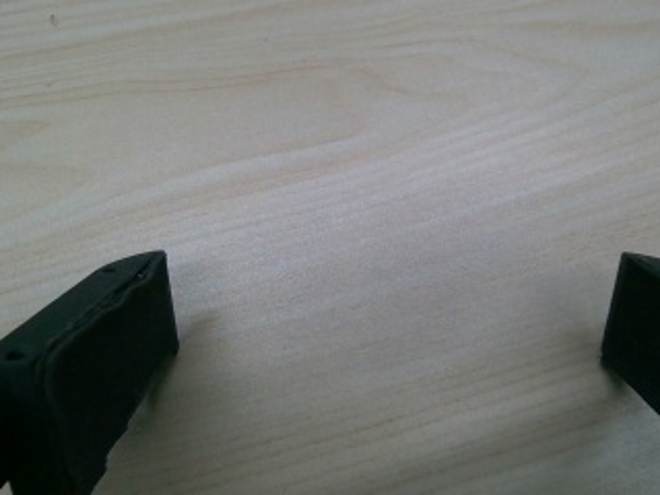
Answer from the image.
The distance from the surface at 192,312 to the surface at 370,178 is 5.5 cm.
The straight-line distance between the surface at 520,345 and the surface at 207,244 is 7.7 cm.
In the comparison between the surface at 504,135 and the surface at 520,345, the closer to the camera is the surface at 520,345.
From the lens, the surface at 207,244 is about 11.2 cm away.
